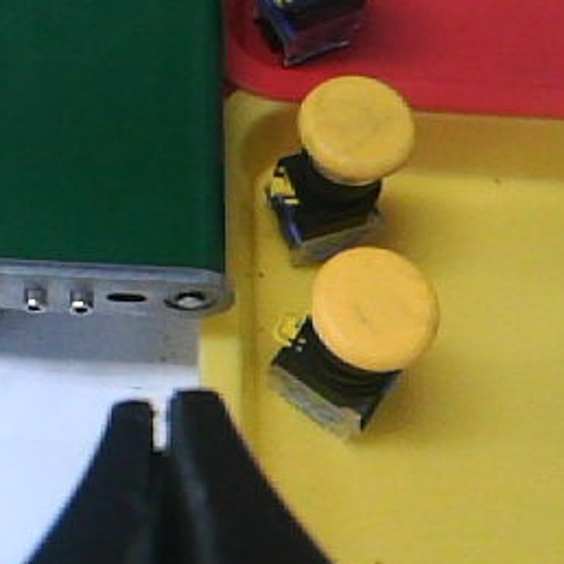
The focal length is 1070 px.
- Left or right: in which direction does the yellow button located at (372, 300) need to move to be horizontally centred, with the camera kept still?
= left
- Is the measured width of the yellow button above 0.8 inches?
= yep
